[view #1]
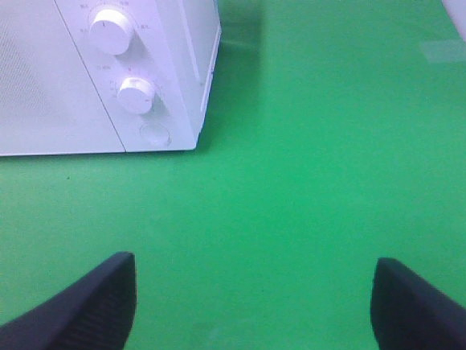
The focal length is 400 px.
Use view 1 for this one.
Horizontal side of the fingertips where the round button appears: left
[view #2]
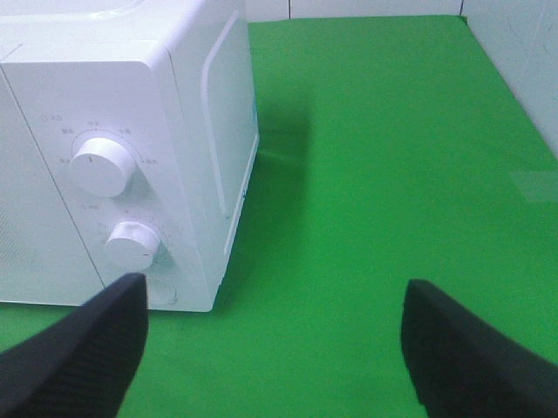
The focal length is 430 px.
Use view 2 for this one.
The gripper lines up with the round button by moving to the left.
